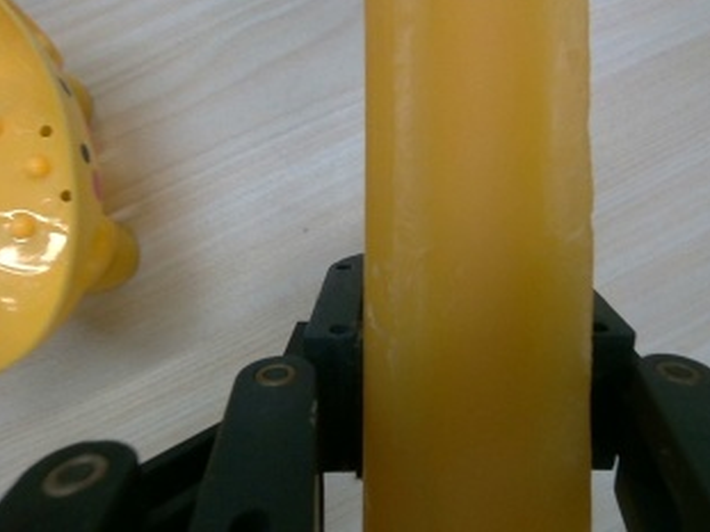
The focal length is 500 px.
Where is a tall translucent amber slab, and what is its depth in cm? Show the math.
Location: (478, 163)
Edge pixels: (366, 258), (590, 258)
Size in pixels = 590 − 366 = 224 px
Real size ≈ 3.1 cm
Distance = focal length × real size / size in pixels = 500 × 3.1 / 224 = 6.9 cm
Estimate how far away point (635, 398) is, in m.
0.071
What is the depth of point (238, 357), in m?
0.196
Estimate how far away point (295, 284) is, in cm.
20.0
